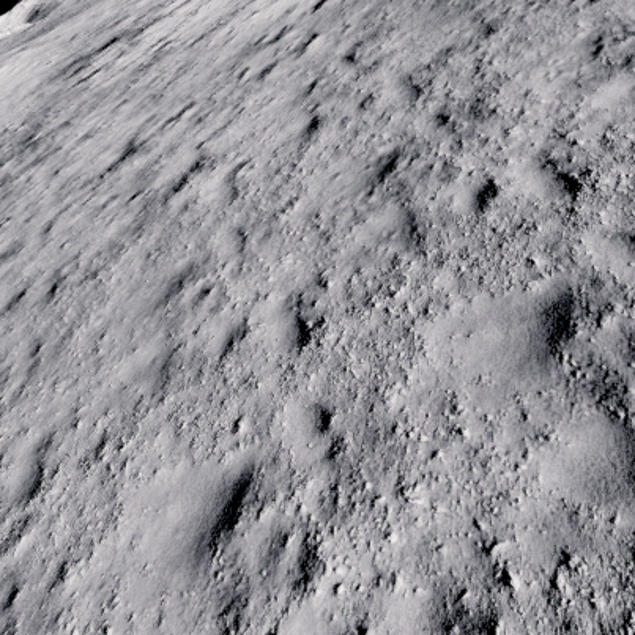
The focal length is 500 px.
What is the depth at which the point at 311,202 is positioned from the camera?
863 cm

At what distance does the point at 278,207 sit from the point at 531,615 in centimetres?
681

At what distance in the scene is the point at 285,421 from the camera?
239 inches

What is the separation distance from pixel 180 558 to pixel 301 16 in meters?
15.1

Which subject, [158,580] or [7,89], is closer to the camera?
[158,580]

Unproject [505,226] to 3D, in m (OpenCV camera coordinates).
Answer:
(2.49, -1.25, 6.76)

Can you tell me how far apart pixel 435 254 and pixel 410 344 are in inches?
58.3

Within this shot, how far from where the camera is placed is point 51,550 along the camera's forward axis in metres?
6.10

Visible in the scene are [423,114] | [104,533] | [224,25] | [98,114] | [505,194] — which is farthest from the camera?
[224,25]

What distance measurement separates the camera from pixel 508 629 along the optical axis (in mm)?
4193

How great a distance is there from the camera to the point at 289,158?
981 centimetres

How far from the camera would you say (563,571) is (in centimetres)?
430

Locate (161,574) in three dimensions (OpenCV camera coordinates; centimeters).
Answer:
(-165, 267, 545)

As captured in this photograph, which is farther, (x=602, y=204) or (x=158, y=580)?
(x=602, y=204)

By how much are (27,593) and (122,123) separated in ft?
41.5

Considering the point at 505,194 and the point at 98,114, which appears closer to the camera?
the point at 505,194

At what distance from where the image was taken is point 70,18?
31.3 m

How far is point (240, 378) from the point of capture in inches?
265

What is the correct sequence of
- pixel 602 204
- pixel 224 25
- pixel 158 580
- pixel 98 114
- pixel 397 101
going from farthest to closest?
pixel 224 25
pixel 98 114
pixel 397 101
pixel 602 204
pixel 158 580

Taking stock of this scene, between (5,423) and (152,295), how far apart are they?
2968 mm

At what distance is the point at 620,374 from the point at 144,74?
57.0 ft

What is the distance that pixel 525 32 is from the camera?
9590 mm

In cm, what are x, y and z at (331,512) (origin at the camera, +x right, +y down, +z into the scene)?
(13, 194, 523)
